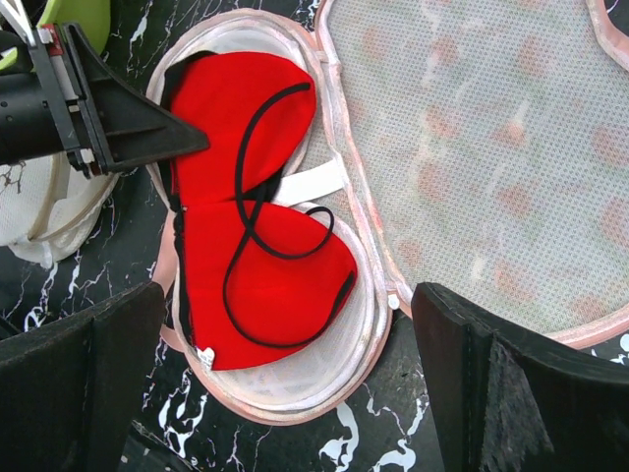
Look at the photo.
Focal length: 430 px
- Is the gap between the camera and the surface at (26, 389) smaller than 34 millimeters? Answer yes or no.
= no
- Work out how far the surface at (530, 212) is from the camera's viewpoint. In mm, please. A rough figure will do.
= 271
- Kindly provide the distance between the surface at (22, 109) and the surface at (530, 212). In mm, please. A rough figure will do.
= 331
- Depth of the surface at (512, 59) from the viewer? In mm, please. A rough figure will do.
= 285
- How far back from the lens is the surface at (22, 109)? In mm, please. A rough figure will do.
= 269
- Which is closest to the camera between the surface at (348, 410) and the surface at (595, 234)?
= surface at (595, 234)
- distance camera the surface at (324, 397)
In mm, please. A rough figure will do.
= 274
